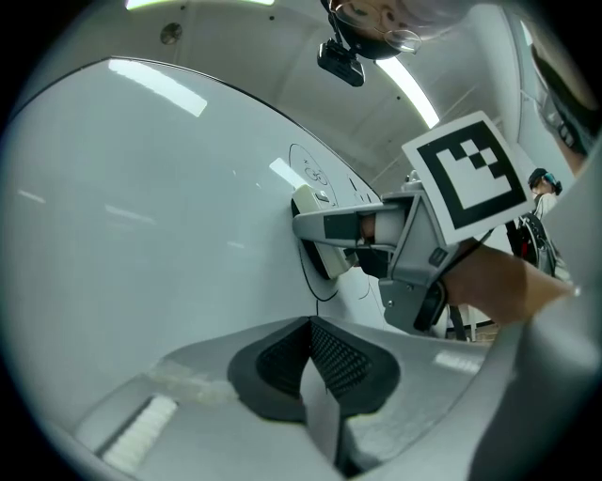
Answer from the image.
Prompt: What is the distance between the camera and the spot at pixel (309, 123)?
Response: That's 163.2 cm.

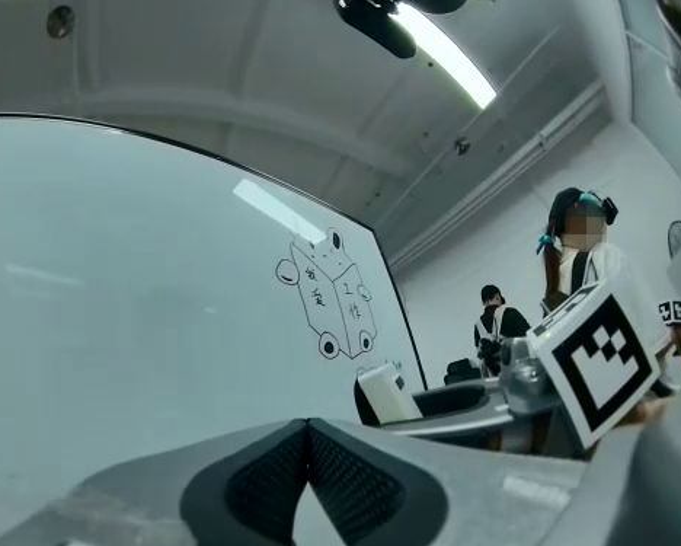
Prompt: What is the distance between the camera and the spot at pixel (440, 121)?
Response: That's 207.9 cm.

